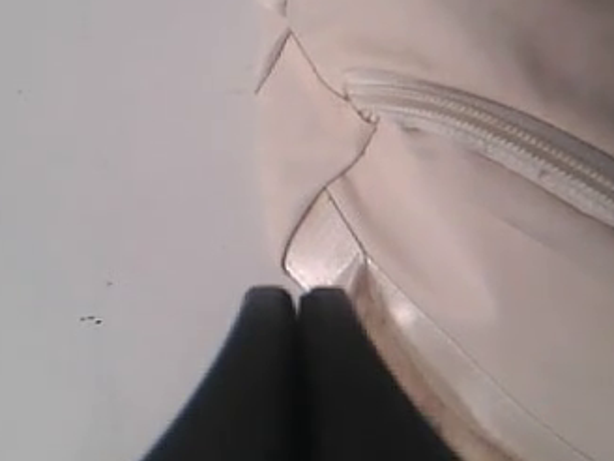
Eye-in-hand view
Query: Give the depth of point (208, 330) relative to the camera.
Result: About 39.7 cm
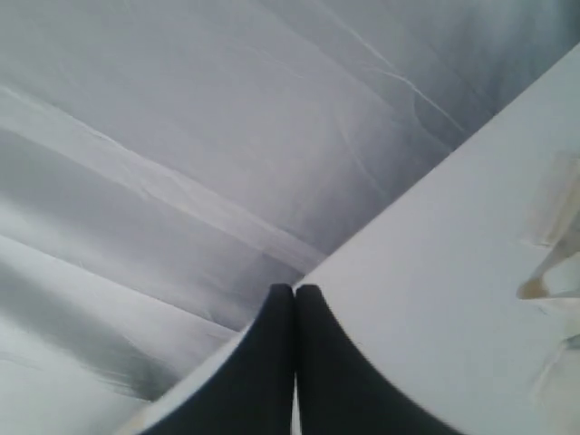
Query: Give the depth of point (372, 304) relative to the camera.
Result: About 58.0 cm
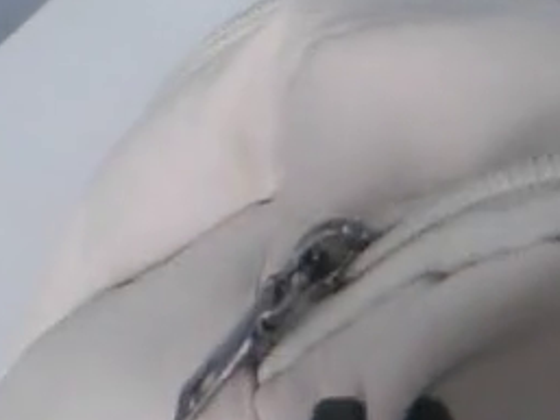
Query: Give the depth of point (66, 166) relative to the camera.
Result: About 43.9 cm
